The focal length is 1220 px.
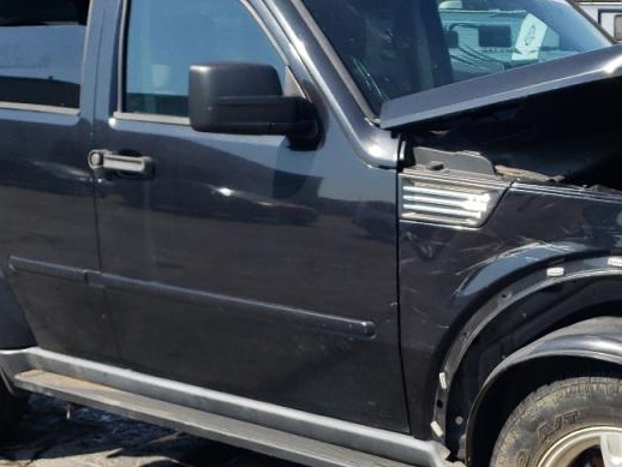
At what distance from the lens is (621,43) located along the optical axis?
341 cm

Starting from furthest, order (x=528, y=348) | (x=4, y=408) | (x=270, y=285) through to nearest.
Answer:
(x=4, y=408) > (x=270, y=285) > (x=528, y=348)

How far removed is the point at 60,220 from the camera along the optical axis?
4616 millimetres

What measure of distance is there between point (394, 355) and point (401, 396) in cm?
14

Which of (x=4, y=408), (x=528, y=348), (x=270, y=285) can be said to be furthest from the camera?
(x=4, y=408)

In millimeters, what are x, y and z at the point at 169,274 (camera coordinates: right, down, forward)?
(-483, 143, 4265)

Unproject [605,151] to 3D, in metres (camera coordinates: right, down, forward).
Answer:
(0.85, -0.24, 3.47)

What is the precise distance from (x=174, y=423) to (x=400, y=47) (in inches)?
59.8

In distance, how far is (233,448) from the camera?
17.7 feet

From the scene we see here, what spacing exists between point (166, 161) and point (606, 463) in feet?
6.09

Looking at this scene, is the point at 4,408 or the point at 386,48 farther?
the point at 4,408

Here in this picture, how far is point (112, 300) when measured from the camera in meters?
4.51

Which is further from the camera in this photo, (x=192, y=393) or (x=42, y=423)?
(x=42, y=423)

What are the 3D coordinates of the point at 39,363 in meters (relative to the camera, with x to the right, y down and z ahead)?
(-1.07, 0.52, 4.91)

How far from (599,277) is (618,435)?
16.5 inches

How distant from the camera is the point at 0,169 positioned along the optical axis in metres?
4.81

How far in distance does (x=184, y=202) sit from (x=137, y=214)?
0.24 m

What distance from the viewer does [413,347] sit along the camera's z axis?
11.9 ft

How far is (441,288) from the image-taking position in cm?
353

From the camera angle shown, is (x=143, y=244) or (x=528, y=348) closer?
(x=528, y=348)

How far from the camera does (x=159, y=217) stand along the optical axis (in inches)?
168

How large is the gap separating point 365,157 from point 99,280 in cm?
132

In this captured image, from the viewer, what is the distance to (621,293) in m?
3.17
